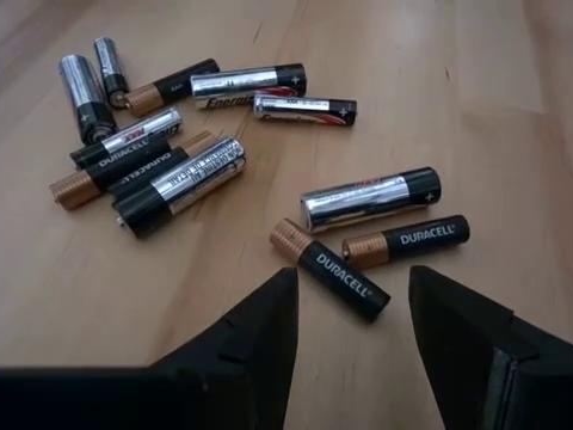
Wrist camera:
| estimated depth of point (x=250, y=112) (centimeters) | 17 |
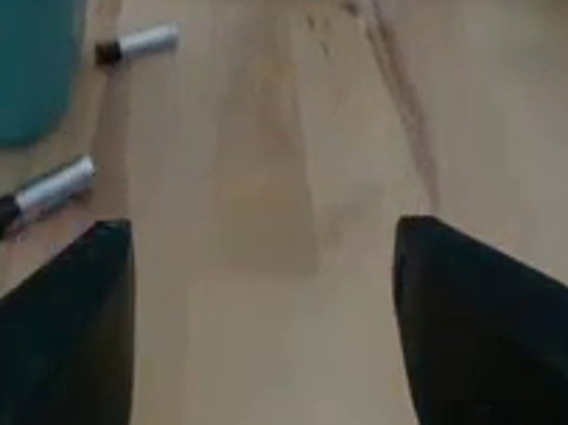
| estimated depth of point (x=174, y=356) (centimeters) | 30 |
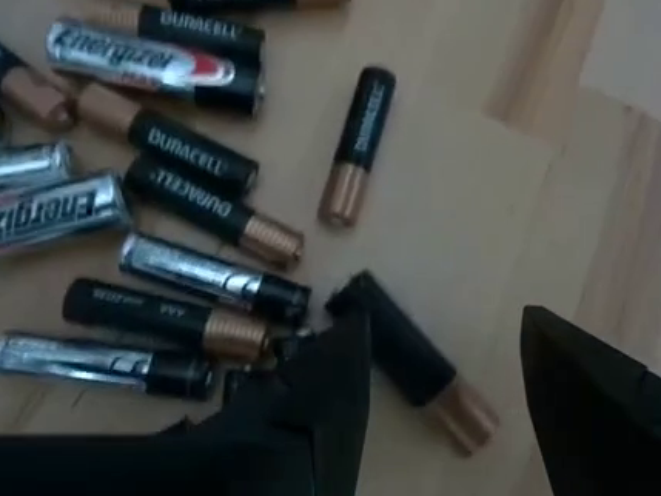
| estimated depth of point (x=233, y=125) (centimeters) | 13 |
